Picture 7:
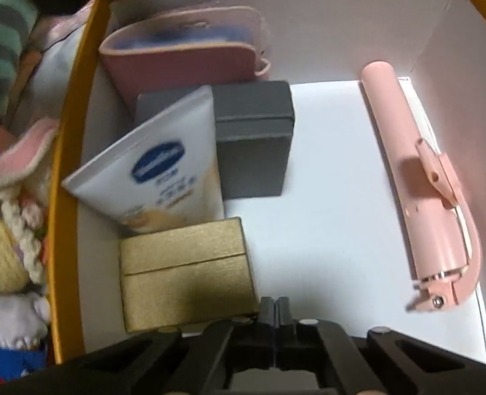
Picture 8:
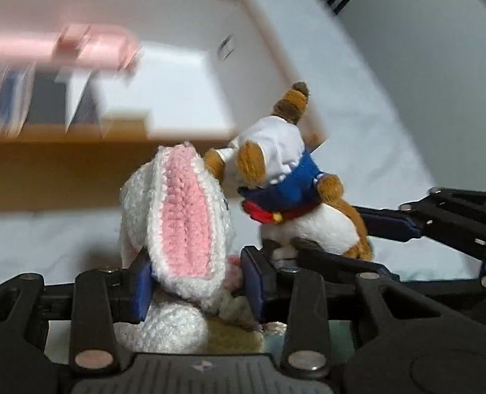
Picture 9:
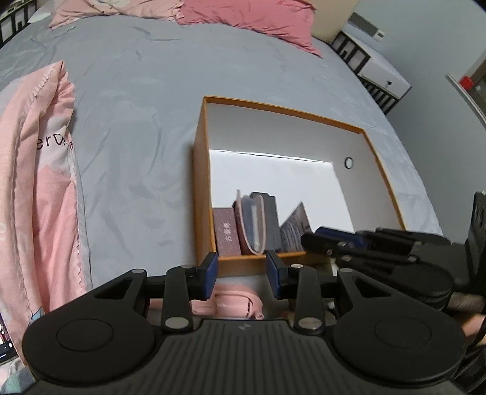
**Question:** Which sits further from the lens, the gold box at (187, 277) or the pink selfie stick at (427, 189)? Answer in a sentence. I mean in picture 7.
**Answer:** Measured from the camera, the farther of the pink selfie stick at (427, 189) and the gold box at (187, 277) is the pink selfie stick.

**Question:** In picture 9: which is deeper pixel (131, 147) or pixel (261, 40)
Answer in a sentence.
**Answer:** From the camera's viewpoint, the farther of pixel (131, 147) and pixel (261, 40) is pixel (261, 40).

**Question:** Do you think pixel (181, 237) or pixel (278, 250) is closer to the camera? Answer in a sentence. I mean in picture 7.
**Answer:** Of pixel (181, 237) and pixel (278, 250), nearest the camera position is pixel (181, 237).

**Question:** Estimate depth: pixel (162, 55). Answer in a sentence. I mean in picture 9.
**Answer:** From where the picture was taken, pixel (162, 55) is about 18.0 inches away.

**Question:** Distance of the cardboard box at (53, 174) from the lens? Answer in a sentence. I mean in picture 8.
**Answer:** The distance from the camera to the cardboard box at (53, 174) comes out to 8.5 inches.

